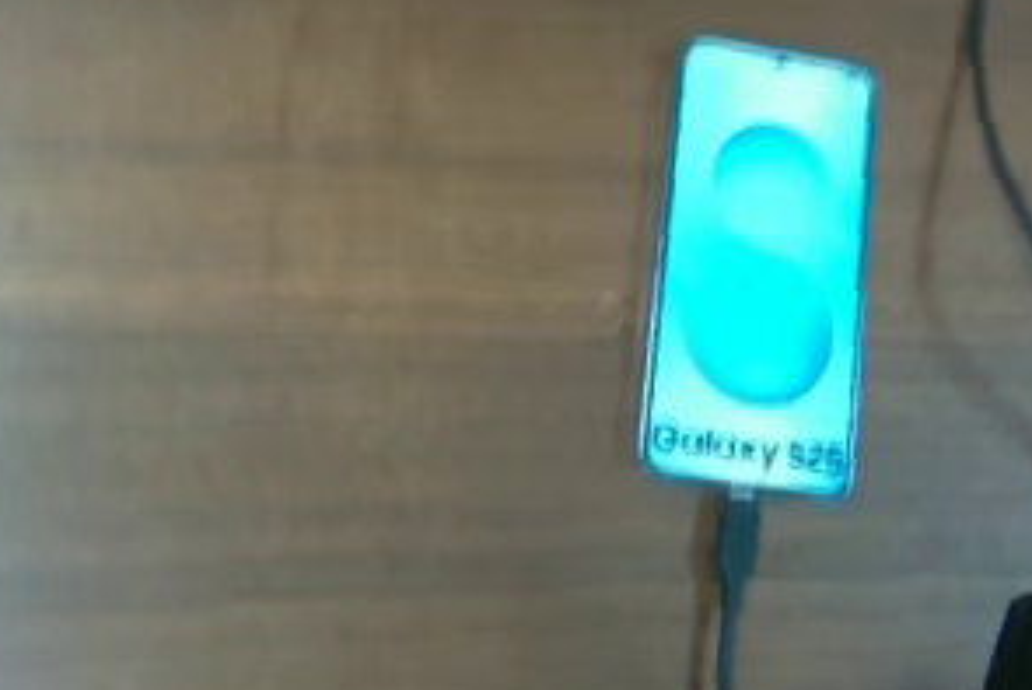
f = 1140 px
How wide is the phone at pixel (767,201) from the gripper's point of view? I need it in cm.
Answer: roughly 6.9 centimetres
